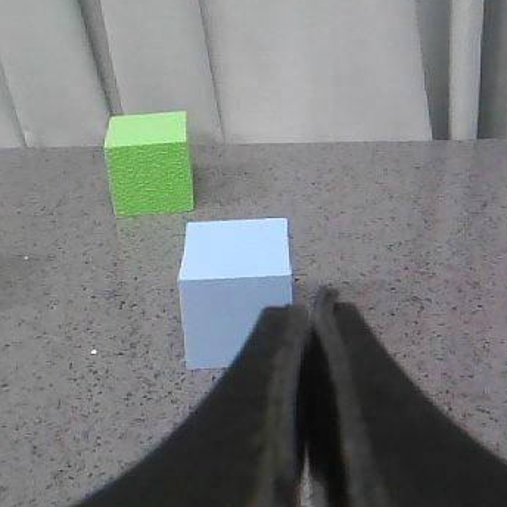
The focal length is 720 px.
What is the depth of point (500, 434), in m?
0.359
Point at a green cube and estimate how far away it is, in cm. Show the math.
Position in the image: (146, 143)
Edges: (144, 115), (152, 213)
Apparent size = √((152 - 144)² + (213 - 115)²) = 98 px
Real size ≈ 7.9 cm
Depth = focal length × real size / apparent size = 720 × 7.9 / 98 = 58.0 cm
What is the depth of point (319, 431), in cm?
9.9
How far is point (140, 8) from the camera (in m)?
0.616
